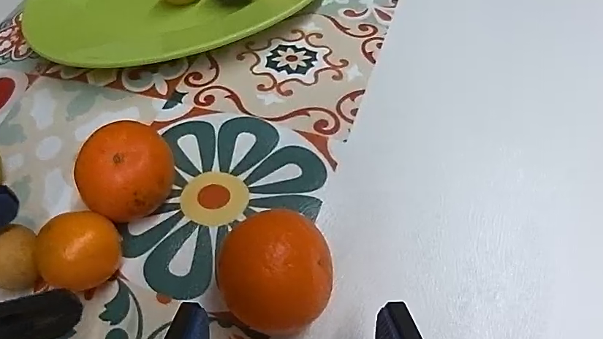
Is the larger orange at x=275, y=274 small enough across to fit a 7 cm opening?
Yes
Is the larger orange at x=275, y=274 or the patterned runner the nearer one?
The larger orange
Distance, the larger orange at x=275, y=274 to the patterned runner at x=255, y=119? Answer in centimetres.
9.8 cm
